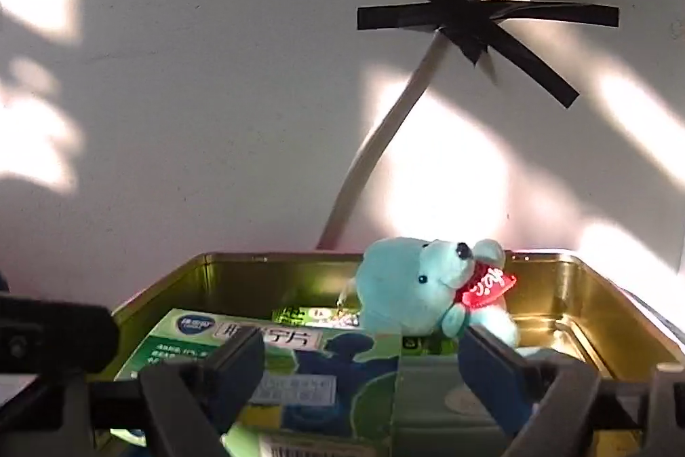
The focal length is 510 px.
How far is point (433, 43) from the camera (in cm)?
38.6
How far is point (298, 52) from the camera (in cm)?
38.0
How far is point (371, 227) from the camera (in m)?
0.42
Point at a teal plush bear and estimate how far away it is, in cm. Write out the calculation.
Position in the image: (414, 286)
Opposite edges: (355, 290), (504, 293)
Apparent size = sqrt((504 - 355)^2 + (293 - 290)^2) = 149 px
Real size ≈ 10.0 cm
Depth = focal length * real size / apparent size = 510 * 10.0 / 149 = 34.2 cm
